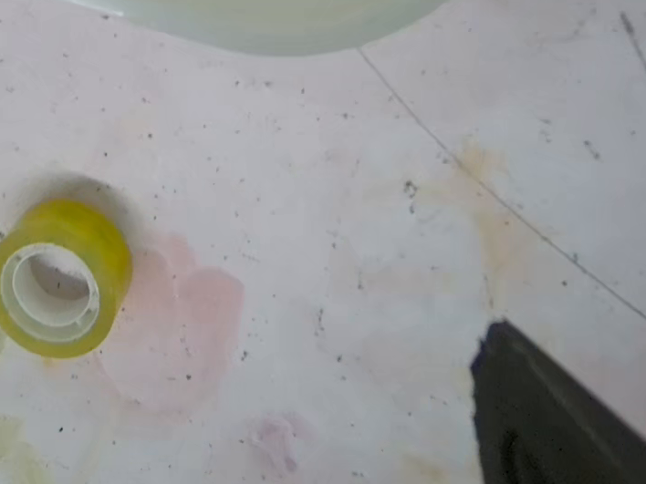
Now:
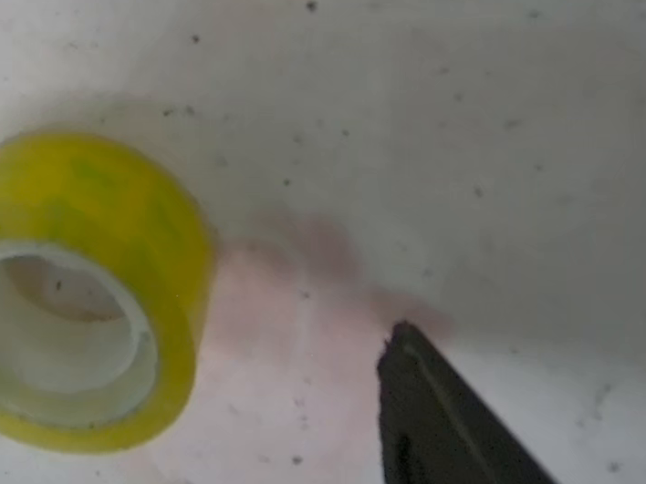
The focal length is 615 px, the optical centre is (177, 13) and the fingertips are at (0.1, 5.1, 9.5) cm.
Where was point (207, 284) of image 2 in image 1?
[126, 272]
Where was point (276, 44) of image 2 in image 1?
[138, 153]
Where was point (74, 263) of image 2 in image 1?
[58, 257]
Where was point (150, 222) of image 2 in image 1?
[96, 237]
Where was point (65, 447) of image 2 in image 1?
[55, 354]
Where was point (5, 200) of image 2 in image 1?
[30, 227]
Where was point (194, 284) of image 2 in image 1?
[119, 269]
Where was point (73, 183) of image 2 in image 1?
[61, 218]
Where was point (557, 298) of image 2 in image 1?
[284, 264]
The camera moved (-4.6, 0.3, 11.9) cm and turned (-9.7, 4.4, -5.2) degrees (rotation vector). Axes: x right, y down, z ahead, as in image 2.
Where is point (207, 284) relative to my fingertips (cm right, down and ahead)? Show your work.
In image 1: (126, 272)
Lens distortion: small
Corrected for the turn = (126, 272) rotated by (9.7, -4.4, 5.2) degrees = (64, 151)
Disparity in x = 64 − 207 = -143 px
Pixels from centre = 64 − 177 = -113 px
Depth = (focal length × move right − pixels from centre × move ahead) ÷ disparity = (615 × (-4.6) − (-113) × 11.9) ÷ (-143) = (-2829 − (-1344.7)) ÷ (-143) = -1484.3 ÷ (-143) = 10.4 cm
Right of the camera ≈ 0.5 cm
Down from the camera ≈ 4.3 cm
From the fingertips = (right, down, depth) − fingertips = (0.5, 4.3, 10.4) − (0.1, 5.1, 9.5) = (0.4, -0.8, 0.9) cm
If I closed now, would that point be between the fingertips? maybe
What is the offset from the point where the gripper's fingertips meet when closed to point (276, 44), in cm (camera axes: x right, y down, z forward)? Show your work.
In image 1: (138, 153)
Lens distortion: small
Corrected for the turn = (138, 153) rotated by (9.7, -4.4, 5.2) degrees = (84, 41)
Disparity in x = 84 − 276 = -192 px
Pixels from centre = 84 − 177 = -93 px
Depth = (focal length × move right − pixels from centre × move ahead) ÷ disparity = (615 × (-4.6) − (-93) × 11.9) ÷ (-192) = (-2829 − (-1106.7)) ÷ (-192) = -1722.3 ÷ (-192) = 9.0 cm
Right of the camera = (x − centre x) × depth ÷ focal length = (276 − 177) × 9.0 ÷ 615 = 1.4 cm
Down from the camera = (y − centre y) × depth ÷ focal length = (44 − 13) × 9.0 ÷ 615 = 0.5 cm
From the fingertips = (right, down, depth) − fingertips = (1.4, 0.5, 9.0) − (0.1, 5.1, 9.5) = (1.3, -4.6, -0.5) cm
If I closed now, would that point be between the fingertips? no
